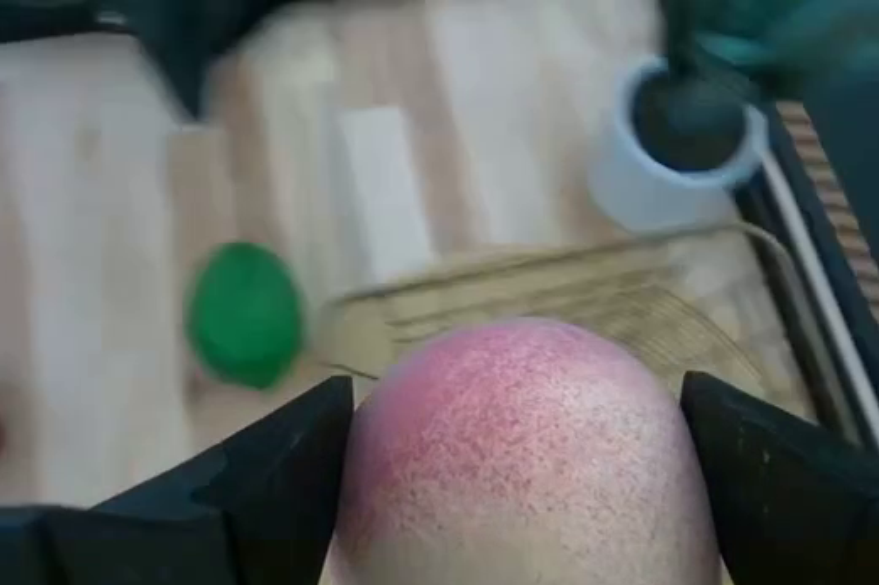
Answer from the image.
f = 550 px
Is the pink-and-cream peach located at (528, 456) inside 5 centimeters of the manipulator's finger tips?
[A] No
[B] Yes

B

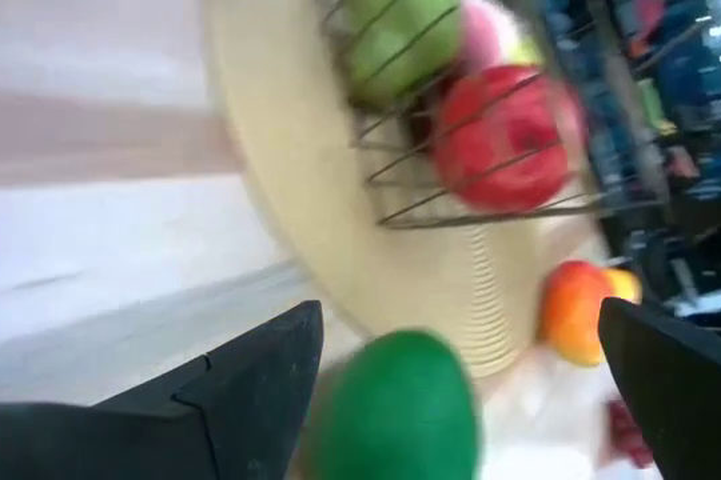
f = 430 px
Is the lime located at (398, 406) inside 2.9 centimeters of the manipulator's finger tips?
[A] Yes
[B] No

B

